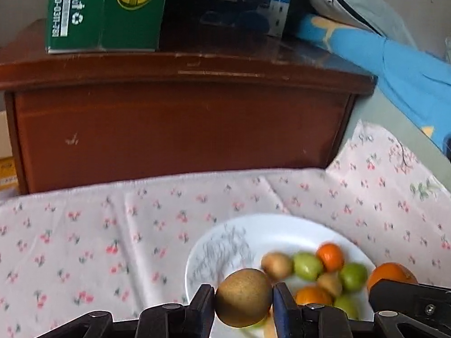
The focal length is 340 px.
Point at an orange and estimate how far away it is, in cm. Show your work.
Position in the image: (329, 254)
Opposite edges: (323, 244), (339, 269)
Size in pixels = √((339 − 323)² + (269 − 244)²) = 30 px
Physical size ≈ 3.1 cm
Depth = focal length × physical size ÷ size in pixels = 340 × 3.1 ÷ 30 = 35.1 cm
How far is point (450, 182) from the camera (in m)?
0.353
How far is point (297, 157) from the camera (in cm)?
49.6
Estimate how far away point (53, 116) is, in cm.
30.3
